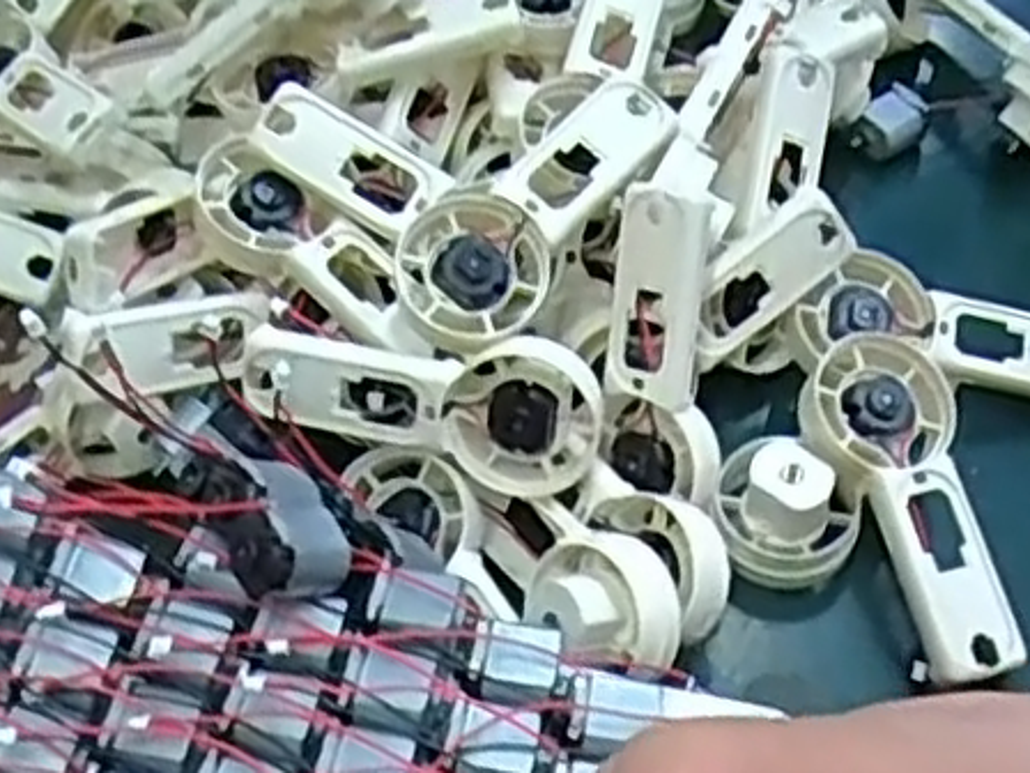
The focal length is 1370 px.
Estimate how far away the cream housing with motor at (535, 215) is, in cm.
37.0
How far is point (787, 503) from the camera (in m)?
0.348
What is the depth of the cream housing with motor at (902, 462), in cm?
35.8
